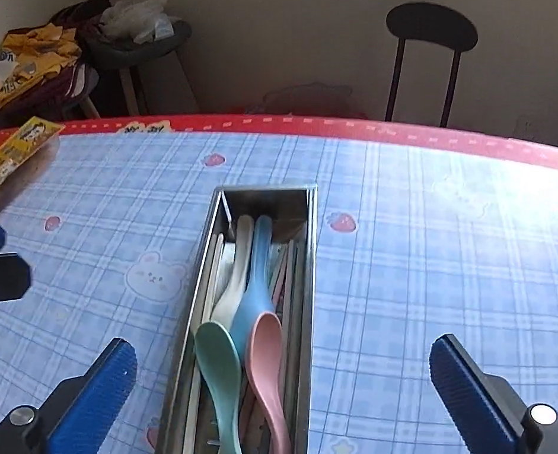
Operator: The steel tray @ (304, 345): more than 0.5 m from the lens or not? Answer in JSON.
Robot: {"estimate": false}
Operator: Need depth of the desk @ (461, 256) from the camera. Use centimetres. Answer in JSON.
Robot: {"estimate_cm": 31.4}
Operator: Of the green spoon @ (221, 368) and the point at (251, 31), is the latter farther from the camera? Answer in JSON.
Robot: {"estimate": true}
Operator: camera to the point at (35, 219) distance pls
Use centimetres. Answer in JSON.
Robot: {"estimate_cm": 41.1}
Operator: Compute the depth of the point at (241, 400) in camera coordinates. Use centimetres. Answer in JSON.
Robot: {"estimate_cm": 23.1}
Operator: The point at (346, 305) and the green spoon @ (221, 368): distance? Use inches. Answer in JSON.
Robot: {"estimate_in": 4.5}
